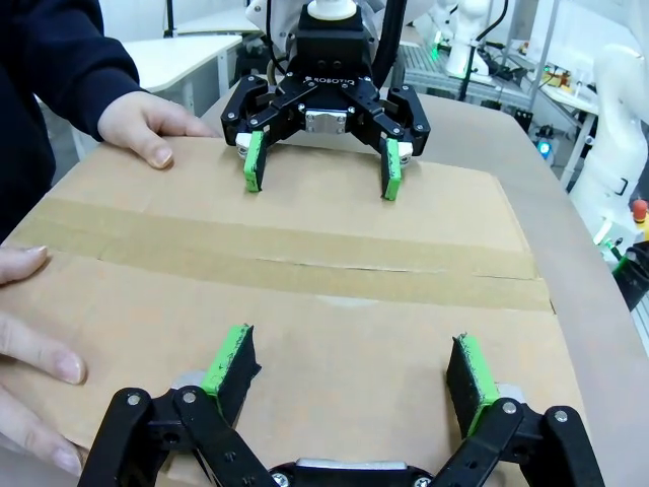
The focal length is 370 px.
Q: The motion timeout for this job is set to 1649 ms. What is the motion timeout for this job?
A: The motion timeout is 1649 ms.
Q: I want to know how far the cardboard at <335, 304> is from the camera. A rough figure will do. Don't use digits.
A: Eighteen centimetres
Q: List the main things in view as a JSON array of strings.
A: ["cardboard box", "brown tape", "robot grippers with green fingertips", "person's hands", "table", "white robot arms"]
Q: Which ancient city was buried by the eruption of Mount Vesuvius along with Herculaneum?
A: Pompeii
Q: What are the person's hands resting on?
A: The cardboard box
Q: depth check: the point at <475, 100> vs the point at <234, 242>, which is farther
A: The point at <475, 100>
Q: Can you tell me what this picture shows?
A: Two black robot grippers with green fingertips are over a taped cardboard box on a table while a person's hands touch it, with white robot arms in the background.
